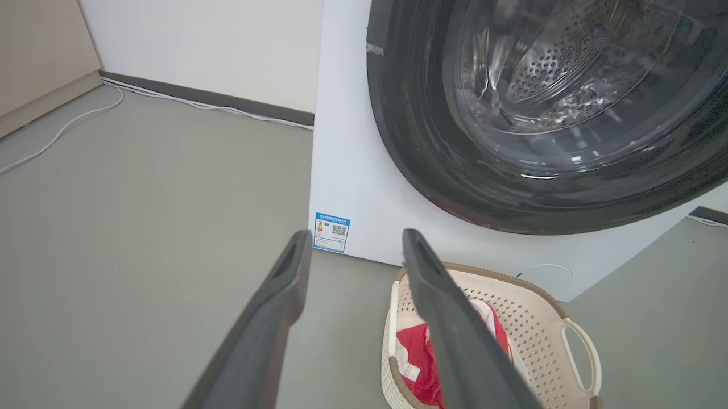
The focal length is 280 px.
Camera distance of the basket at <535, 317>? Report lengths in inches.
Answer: 18.5 in.
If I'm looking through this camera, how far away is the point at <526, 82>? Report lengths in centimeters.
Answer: 36.3 cm.
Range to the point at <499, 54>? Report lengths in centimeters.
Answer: 34.4 cm.
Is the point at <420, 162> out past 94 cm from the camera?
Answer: No.
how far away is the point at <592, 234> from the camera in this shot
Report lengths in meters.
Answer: 0.466 m.
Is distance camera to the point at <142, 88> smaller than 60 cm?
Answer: No.
